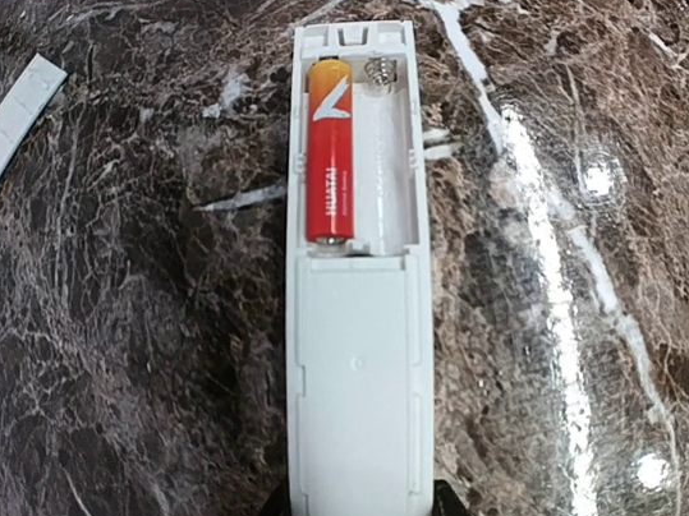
Estimate the distance from the camera to the spot at pixel 81,190.
Around 12.6 centimeters.
Find out if the spot at pixel 224,7 is farther than 30 centimeters from the camera
No.
I'd like to know which is nearer the camera: the spot at pixel 442,327 or the spot at pixel 262,46.
The spot at pixel 442,327.
Which is more close to camera, the spot at pixel 651,511 or the spot at pixel 620,84?
The spot at pixel 651,511.
what depth is the spot at pixel 618,227 at
Around 10.1 centimeters.
